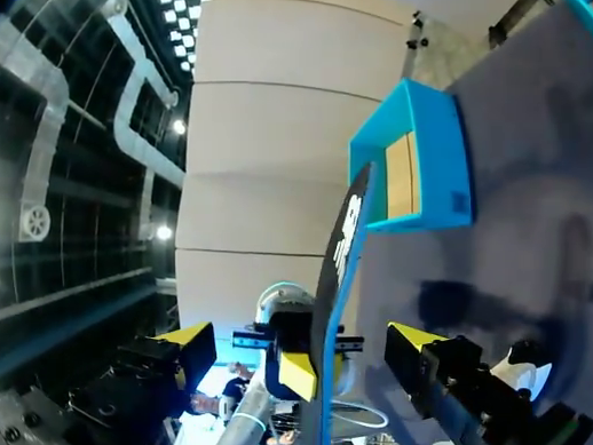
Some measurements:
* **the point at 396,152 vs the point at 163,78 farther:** point at 163,78
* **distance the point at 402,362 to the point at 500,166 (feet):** 1.4
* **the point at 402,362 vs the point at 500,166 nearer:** point at 402,362
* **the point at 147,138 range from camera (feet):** 14.3
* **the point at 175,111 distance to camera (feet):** 15.4
